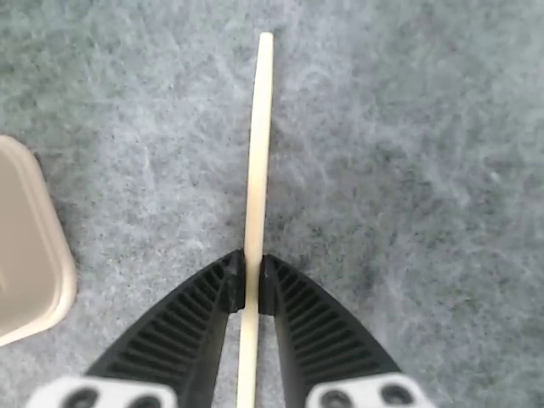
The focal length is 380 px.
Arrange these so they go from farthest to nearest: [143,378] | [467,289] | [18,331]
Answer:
[18,331], [467,289], [143,378]

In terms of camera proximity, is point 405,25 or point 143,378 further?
point 405,25

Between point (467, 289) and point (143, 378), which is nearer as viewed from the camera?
point (143, 378)

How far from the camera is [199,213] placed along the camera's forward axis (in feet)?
0.424

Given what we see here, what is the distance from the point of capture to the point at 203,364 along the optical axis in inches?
3.43

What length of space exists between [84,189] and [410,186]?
111 mm

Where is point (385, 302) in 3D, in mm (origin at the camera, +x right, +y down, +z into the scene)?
(32, 30, 118)

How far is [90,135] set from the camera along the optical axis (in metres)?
0.136

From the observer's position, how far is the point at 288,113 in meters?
0.122

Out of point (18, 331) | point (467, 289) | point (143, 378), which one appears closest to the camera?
point (143, 378)

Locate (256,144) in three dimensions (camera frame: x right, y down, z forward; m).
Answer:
(-0.008, -0.019, 0.123)

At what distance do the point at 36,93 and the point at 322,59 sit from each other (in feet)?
0.340

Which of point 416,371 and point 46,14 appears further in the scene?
point 46,14

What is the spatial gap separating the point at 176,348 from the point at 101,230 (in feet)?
0.220

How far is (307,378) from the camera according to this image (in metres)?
0.081

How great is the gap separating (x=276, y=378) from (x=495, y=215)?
3.33 inches

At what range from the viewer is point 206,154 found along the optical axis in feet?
0.420

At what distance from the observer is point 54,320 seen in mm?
138

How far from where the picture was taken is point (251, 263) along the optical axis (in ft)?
0.405

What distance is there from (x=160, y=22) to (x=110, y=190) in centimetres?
6.0

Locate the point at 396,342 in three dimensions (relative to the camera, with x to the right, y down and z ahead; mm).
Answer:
(35, 42, 118)

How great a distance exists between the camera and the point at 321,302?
10.2cm

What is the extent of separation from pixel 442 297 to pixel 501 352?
2.2cm
